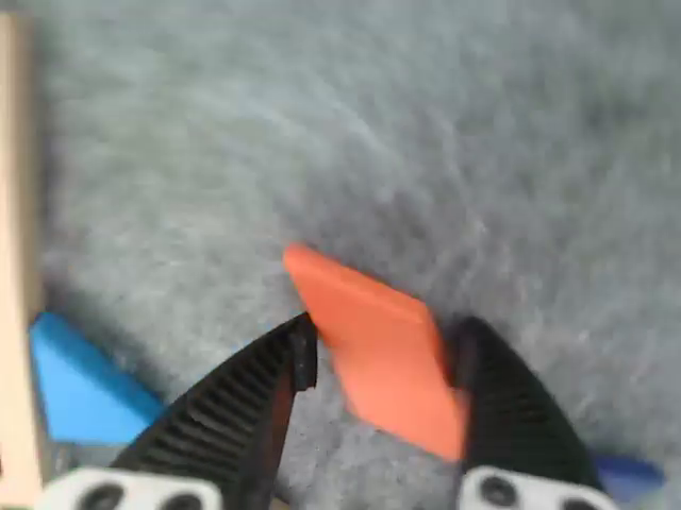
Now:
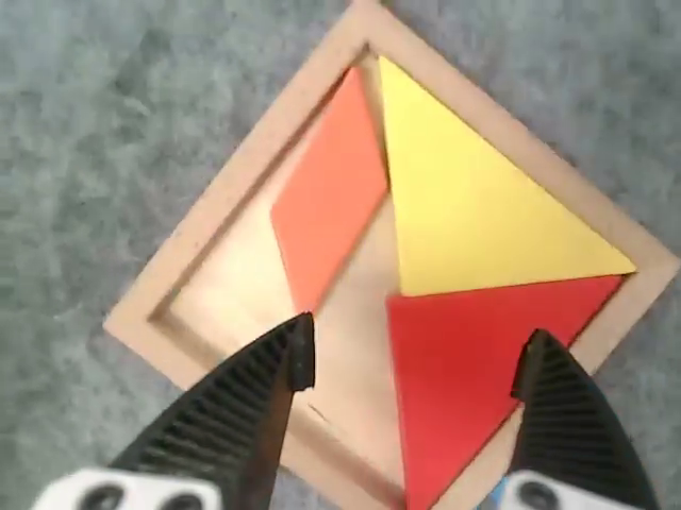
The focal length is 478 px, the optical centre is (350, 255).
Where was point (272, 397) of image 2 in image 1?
on the gripper
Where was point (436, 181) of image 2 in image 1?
out of view
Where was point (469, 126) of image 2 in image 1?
out of view
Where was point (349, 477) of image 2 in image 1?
out of view
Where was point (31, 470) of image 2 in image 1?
out of view
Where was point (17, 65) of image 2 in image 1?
out of view
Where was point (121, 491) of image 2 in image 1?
on the gripper
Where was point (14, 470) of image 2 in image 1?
out of view
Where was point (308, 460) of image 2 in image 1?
out of view
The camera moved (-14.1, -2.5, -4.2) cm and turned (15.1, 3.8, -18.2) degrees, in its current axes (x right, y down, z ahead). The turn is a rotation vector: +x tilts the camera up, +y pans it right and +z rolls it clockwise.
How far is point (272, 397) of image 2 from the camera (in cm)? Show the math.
In image 1: it moves with the camera, so can't triangulate
Depth by eye ≈ 9.8 cm
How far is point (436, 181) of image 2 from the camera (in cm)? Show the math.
In image 1: out of view, so can't triangulate
Depth by eye ≈ 14.1 cm
